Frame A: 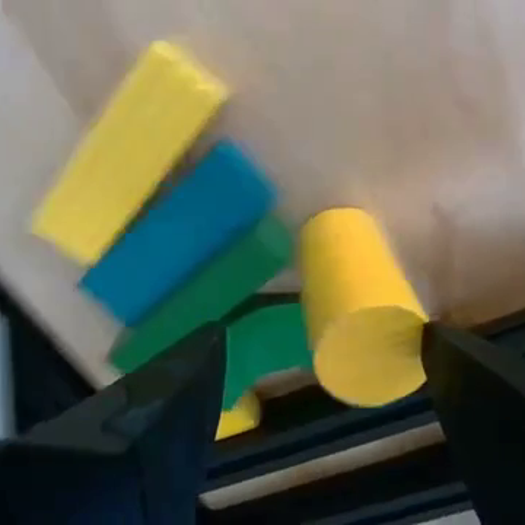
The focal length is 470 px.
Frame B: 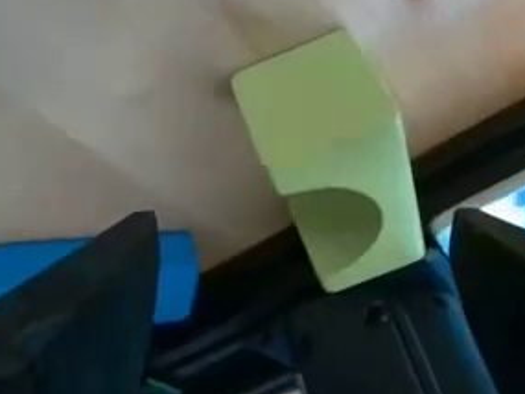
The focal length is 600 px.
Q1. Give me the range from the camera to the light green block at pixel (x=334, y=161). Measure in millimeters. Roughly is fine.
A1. About 113mm.

